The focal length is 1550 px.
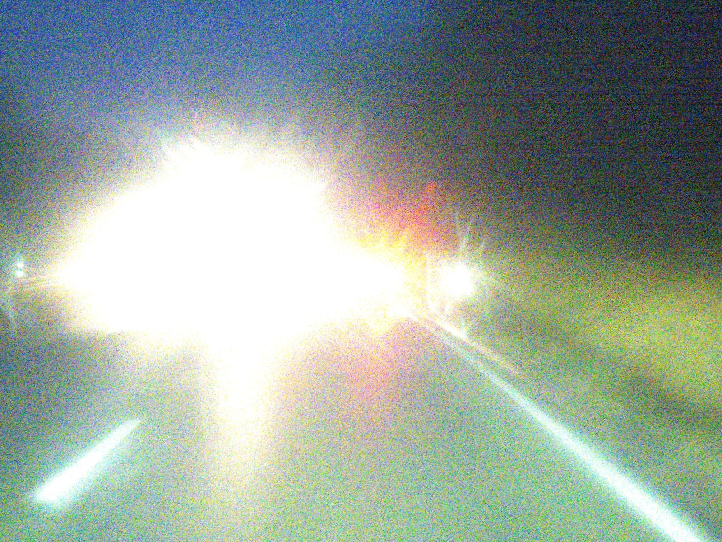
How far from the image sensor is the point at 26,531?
8046mm

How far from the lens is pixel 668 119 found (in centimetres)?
3055

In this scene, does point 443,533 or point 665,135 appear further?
point 665,135

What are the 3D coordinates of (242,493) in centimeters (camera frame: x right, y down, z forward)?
(-70, 130, 914)

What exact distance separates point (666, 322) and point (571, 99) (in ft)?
79.7

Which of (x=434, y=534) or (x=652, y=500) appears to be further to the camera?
(x=652, y=500)

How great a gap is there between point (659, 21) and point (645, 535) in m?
22.8

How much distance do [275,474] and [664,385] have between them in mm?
6532

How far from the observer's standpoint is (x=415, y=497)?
9.06m

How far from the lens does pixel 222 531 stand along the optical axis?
27.1 feet

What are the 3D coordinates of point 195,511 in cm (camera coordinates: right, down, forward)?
(-94, 136, 878)

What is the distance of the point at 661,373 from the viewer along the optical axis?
16514 millimetres

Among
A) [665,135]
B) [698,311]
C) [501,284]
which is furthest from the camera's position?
[501,284]

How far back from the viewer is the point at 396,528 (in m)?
8.26

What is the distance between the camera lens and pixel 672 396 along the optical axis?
14.9 m

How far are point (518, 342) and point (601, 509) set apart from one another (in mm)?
11634

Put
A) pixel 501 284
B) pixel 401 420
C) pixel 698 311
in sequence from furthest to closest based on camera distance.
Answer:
pixel 501 284 > pixel 698 311 > pixel 401 420

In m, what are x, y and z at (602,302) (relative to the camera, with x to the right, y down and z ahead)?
(3.84, 0.50, 24.57)

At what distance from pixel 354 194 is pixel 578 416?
1303 centimetres

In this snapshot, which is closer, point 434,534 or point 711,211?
point 434,534

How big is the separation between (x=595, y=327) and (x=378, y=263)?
454 centimetres

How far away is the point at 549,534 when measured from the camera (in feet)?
27.1

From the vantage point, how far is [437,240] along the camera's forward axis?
82.6 feet
